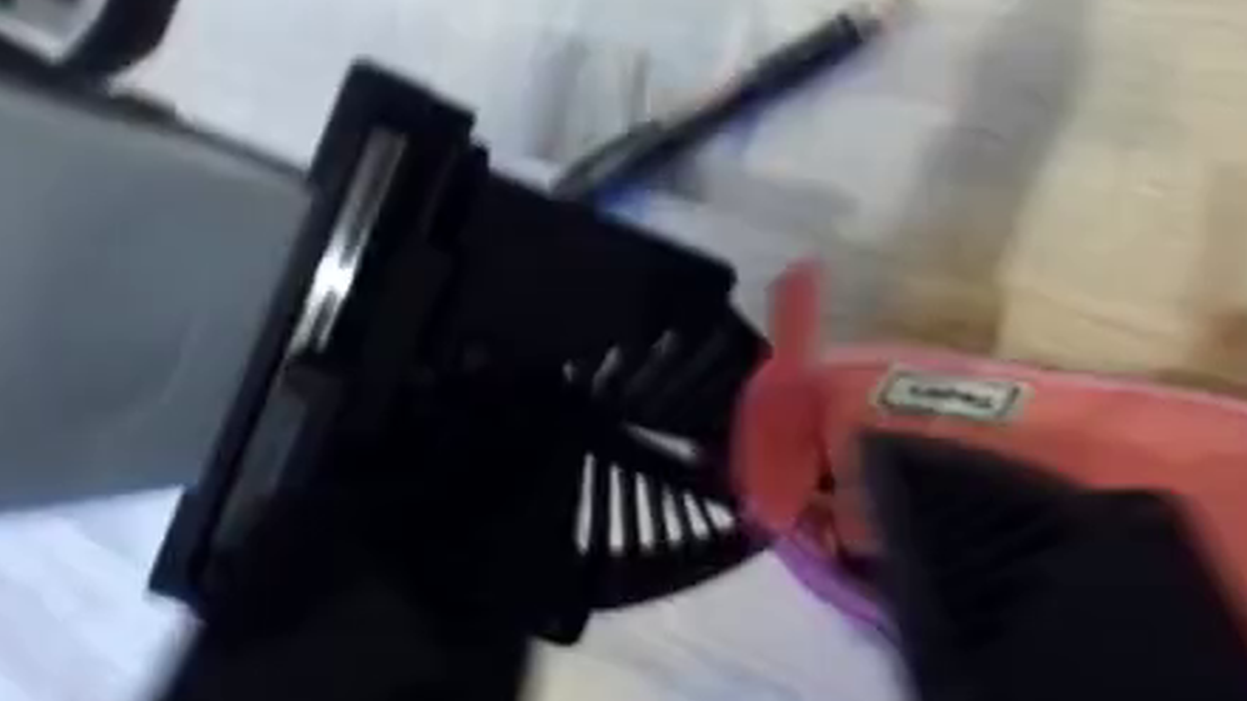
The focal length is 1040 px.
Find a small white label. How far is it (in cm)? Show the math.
Location: (982, 399)
Edges: (881, 390), (1021, 403)
Apparent size = sqrt((1021 - 881)**2 + (403 - 390)**2) = 141 px
Real size ~ 3.4 cm
Distance = focal length * real size / apparent size = 1040 * 3.4 / 141 = 25.1 cm
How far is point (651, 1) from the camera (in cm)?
35.4
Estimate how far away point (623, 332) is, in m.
0.198
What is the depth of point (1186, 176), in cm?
27.4
